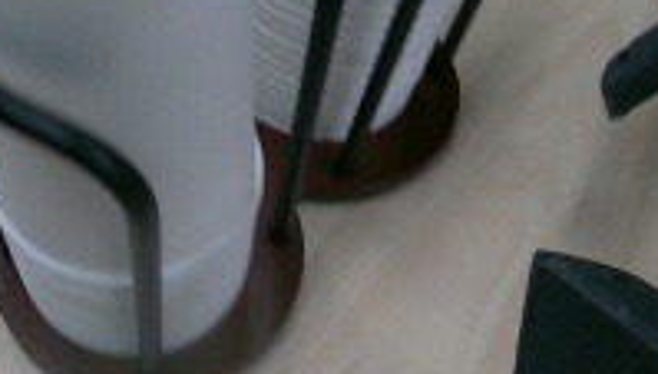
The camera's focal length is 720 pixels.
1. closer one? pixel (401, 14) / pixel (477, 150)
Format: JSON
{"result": "pixel (401, 14)"}
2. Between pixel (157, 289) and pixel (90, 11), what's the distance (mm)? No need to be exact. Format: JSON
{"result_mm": 67}
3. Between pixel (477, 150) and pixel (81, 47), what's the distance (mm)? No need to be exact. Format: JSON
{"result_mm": 204}
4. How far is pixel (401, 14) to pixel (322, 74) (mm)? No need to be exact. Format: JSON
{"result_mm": 35}
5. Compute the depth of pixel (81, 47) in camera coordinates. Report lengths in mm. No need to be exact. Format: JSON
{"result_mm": 124}
